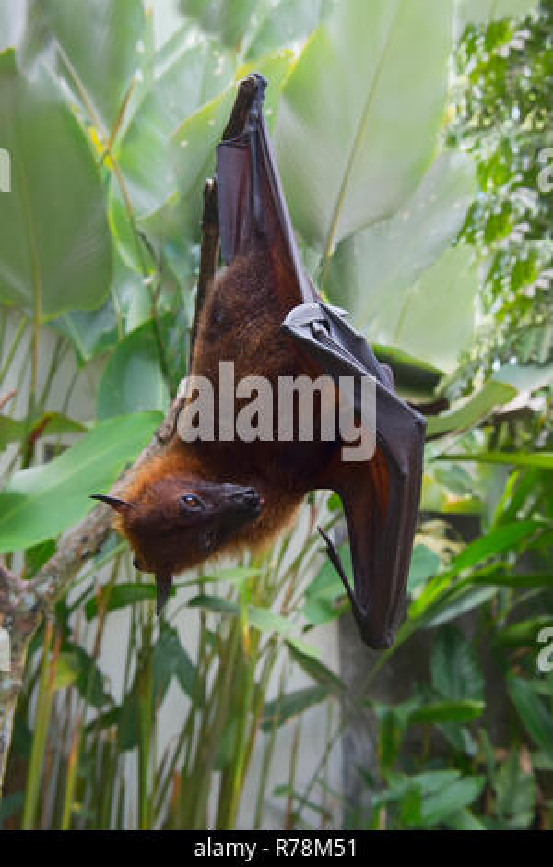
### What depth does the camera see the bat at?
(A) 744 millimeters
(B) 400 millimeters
(A) 744 millimeters

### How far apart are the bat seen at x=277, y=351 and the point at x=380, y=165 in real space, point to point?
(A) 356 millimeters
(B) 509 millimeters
(A) 356 millimeters

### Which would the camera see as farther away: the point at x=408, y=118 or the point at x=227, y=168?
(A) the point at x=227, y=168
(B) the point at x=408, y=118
(B) the point at x=408, y=118

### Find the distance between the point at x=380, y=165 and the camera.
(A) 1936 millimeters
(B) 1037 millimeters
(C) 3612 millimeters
(B) 1037 millimeters

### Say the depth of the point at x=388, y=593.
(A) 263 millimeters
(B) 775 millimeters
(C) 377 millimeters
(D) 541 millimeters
(B) 775 millimeters

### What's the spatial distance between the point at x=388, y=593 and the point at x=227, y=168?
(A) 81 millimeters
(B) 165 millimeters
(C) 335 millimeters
(C) 335 millimeters

